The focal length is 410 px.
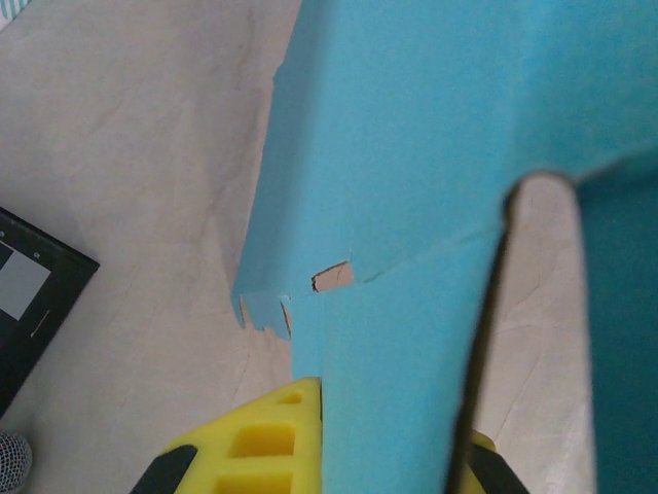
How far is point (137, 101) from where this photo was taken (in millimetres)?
386

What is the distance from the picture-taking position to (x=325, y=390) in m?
0.083

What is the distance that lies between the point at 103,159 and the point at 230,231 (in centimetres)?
15.0

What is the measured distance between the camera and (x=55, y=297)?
312 mm

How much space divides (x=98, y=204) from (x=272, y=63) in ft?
0.674

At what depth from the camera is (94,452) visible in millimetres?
299

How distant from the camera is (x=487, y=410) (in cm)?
27.2

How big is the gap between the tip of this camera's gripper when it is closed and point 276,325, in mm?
218

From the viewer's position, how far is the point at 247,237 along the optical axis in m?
0.331

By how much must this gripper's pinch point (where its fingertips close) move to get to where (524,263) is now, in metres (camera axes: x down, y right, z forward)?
(-0.024, 0.148, 0.203)

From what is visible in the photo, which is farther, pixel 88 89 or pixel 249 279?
pixel 88 89

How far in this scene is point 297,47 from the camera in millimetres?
377

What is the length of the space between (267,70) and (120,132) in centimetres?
15.0

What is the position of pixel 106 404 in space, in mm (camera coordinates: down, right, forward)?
(120, -167, 308)

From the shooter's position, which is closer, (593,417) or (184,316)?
(593,417)

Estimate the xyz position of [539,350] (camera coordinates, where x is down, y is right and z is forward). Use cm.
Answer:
(7.1, 15.0, 27.8)

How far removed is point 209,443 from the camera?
6.3cm

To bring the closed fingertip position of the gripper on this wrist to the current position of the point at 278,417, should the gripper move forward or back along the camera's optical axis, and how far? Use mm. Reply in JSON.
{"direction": "back", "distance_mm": 21}

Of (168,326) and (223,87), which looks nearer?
(168,326)

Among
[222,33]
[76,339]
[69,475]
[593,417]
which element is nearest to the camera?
[593,417]

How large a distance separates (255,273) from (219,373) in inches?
3.15

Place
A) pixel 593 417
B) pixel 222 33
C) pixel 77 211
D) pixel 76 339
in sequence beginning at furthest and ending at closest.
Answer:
pixel 222 33, pixel 77 211, pixel 76 339, pixel 593 417

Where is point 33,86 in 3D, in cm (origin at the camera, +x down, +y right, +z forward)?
(-16.5, -29.7, 40.9)

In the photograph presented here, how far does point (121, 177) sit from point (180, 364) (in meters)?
0.179

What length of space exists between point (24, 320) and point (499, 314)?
34.6 cm

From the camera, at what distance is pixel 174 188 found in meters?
0.353

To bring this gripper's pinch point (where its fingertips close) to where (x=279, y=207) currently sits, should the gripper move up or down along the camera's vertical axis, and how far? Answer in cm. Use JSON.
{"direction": "up", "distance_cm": 6.9}
